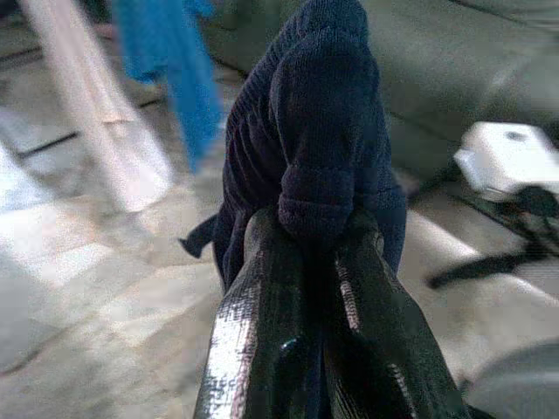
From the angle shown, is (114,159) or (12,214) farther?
(12,214)

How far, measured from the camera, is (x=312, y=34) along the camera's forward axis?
0.077 metres

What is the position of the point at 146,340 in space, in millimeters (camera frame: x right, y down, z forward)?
(-329, 317, 847)

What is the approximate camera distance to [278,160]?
99 mm

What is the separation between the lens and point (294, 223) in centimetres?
7.4

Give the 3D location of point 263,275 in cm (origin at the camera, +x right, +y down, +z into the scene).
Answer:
(-0.4, 1.2, 6.5)

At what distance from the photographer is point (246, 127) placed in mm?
107

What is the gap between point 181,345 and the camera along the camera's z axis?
2.763ft

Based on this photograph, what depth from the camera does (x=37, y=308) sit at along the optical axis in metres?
0.889

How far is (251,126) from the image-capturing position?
0.104 metres

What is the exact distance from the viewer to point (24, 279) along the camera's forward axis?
0.935 m

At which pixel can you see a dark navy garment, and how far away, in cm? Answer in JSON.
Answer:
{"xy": [319, 132], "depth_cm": 7.3}

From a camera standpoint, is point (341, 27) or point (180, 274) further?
point (180, 274)

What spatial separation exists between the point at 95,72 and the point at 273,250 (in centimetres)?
85.0

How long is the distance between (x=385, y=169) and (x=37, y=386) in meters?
0.998

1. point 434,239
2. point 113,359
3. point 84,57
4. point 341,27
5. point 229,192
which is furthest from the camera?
point 434,239

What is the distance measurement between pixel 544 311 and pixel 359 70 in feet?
3.657

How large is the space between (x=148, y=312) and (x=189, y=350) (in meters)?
0.147
